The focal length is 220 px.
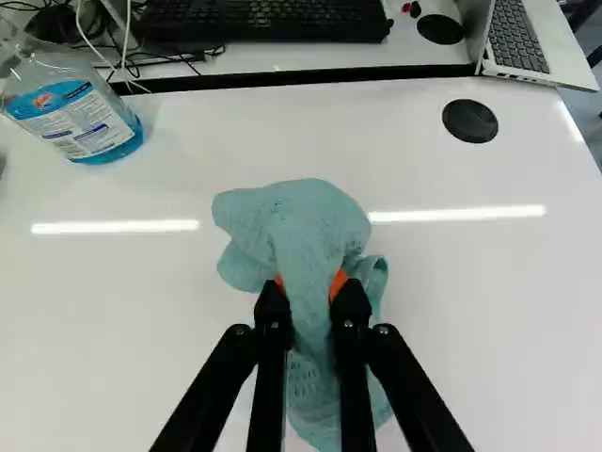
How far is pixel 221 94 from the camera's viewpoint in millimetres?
375

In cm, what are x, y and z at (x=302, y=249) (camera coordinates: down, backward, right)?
(0.8, -11.7, -0.4)

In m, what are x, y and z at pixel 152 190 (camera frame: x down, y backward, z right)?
(-0.062, -0.320, -0.224)

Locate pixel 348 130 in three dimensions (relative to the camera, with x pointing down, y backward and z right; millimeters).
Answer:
(-163, -352, 61)

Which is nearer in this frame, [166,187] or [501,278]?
[501,278]

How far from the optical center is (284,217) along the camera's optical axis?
123 mm

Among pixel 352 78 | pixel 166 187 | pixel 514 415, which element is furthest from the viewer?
pixel 352 78

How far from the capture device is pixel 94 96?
260 millimetres

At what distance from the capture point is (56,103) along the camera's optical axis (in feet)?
0.786

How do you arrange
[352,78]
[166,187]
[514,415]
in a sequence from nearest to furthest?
[514,415] < [166,187] < [352,78]

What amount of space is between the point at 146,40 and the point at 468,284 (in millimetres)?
637

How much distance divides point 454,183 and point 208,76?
0.435m

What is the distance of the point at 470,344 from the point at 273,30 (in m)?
0.550

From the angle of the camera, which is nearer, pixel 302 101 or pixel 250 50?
pixel 302 101

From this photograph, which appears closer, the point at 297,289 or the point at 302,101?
the point at 297,289

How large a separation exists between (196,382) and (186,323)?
0.196 meters

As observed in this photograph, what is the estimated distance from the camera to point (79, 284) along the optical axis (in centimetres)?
27.8

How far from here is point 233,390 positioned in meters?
0.113

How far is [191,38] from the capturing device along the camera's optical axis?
1.254 feet

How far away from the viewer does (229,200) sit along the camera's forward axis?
5.57 inches

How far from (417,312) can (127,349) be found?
1.121ft

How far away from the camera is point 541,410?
0.236 metres

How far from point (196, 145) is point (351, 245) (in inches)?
12.52
